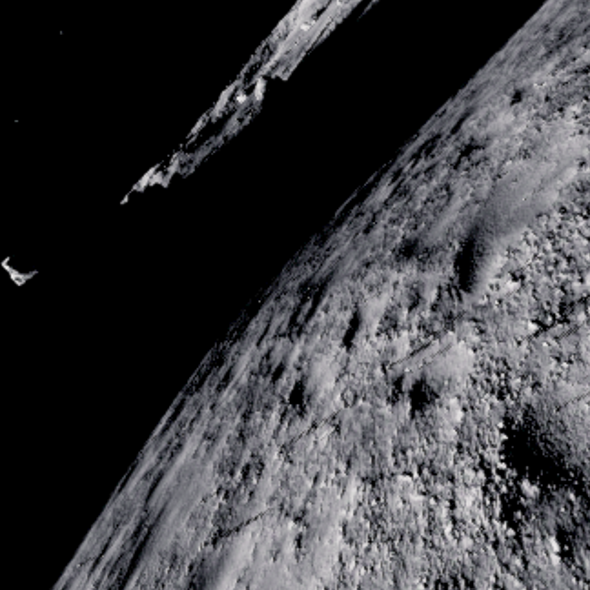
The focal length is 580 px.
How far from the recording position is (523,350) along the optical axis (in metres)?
3.74

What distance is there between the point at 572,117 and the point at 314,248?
8564 millimetres

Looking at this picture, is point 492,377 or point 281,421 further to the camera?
point 281,421

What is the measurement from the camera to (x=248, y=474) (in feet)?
22.5

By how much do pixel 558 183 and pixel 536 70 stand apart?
430 centimetres

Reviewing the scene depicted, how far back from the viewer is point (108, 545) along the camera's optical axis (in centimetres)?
983

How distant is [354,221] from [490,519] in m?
9.10

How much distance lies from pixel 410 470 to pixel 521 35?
46.1 ft

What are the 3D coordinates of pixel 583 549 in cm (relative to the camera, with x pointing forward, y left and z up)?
(268, -121, -102)

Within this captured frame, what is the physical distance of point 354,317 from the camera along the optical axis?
699 centimetres

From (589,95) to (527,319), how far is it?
2.95m

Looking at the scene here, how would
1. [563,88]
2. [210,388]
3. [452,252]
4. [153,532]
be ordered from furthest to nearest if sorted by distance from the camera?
[210,388], [153,532], [563,88], [452,252]

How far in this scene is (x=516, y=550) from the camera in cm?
298

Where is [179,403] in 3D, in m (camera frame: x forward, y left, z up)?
(13.13, 2.46, -2.17)

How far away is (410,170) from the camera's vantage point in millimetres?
10833

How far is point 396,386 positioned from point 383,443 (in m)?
0.53

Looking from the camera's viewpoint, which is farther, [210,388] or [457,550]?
[210,388]

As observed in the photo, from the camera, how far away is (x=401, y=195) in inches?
382

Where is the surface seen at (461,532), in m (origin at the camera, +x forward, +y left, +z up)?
(3.34, -0.87, -1.19)

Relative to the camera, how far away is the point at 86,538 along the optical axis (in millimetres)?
11391

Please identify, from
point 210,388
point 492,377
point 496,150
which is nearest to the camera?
point 492,377

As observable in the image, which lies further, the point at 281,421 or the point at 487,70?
the point at 487,70

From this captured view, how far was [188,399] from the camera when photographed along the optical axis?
41.4 ft
